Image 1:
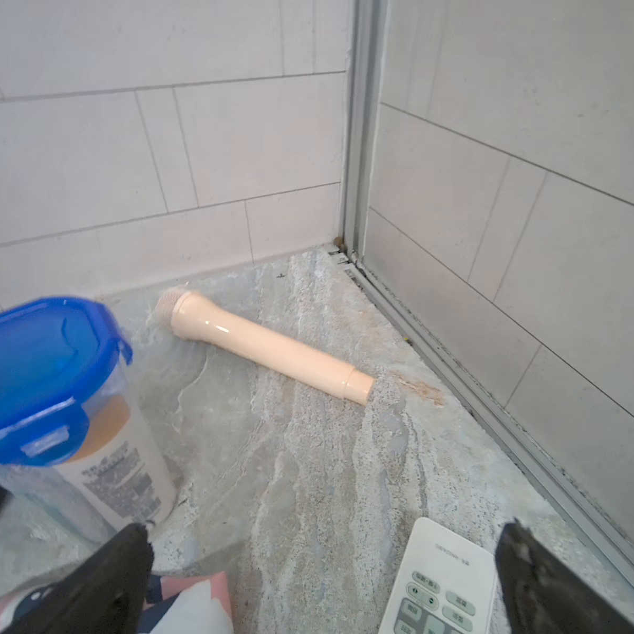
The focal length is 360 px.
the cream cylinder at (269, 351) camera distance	34.1 centimetres
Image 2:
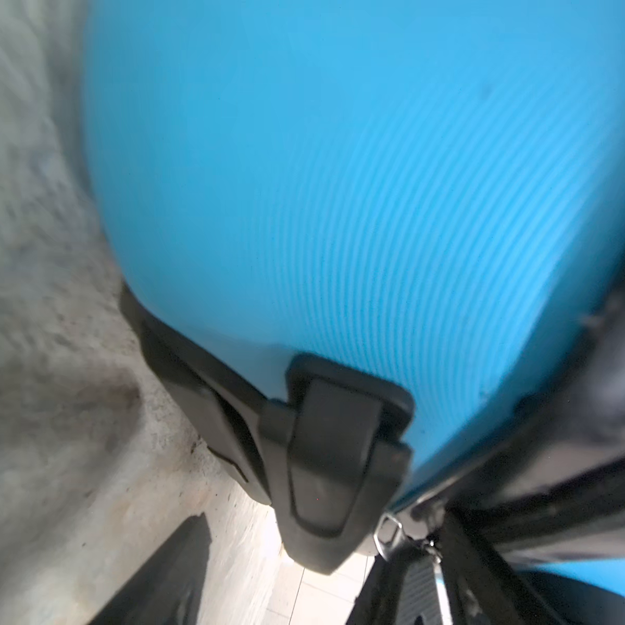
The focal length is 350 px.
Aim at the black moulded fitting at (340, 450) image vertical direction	up
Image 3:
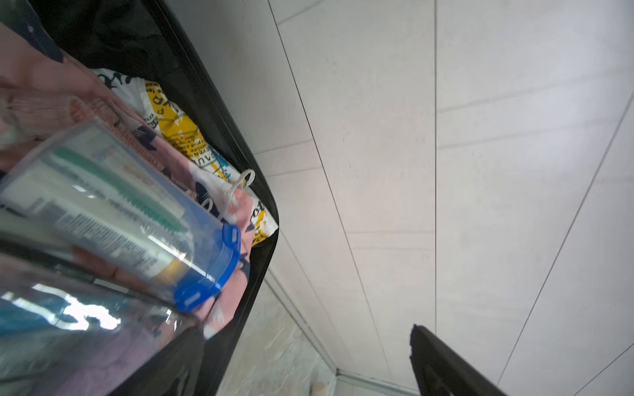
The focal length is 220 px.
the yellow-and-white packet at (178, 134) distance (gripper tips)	21.1 centimetres
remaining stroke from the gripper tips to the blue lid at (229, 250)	12.7 centimetres
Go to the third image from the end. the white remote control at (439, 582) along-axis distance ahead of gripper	7.1 centimetres
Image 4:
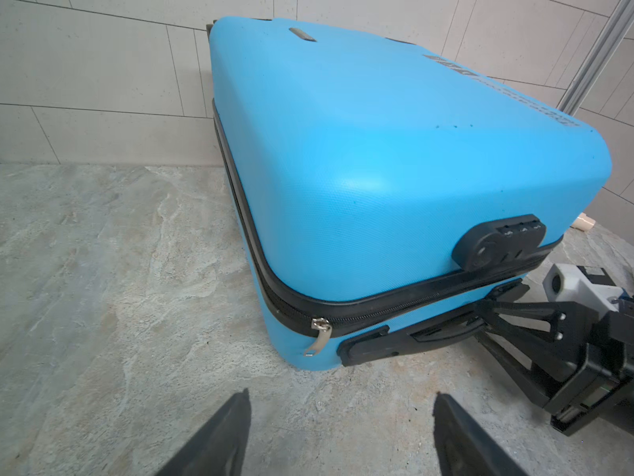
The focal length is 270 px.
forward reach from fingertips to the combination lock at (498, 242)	8.6 centimetres
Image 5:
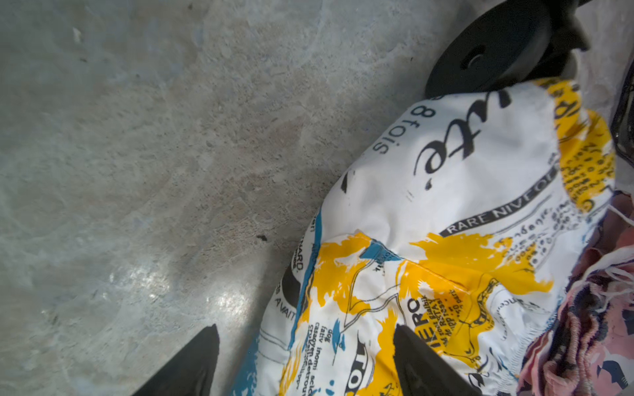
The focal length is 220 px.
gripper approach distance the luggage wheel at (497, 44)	7.3 centimetres
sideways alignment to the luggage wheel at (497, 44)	9.8 centimetres right
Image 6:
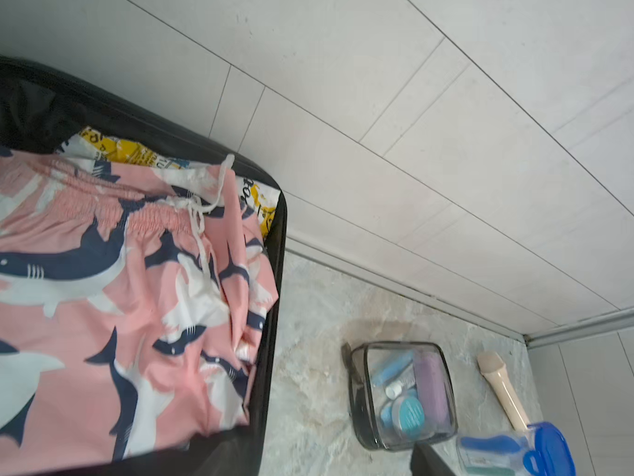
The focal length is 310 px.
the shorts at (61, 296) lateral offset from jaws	21.9 centimetres left
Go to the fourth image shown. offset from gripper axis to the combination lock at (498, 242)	9.9 centimetres right, 1.8 centimetres up
